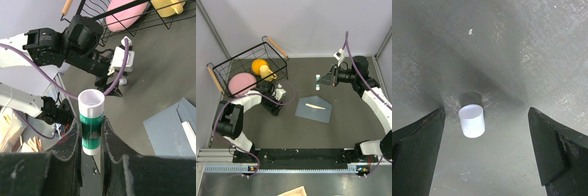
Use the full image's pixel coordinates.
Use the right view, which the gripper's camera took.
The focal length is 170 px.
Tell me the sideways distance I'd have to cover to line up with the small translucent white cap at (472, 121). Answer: It's 1.1 centimeters left.
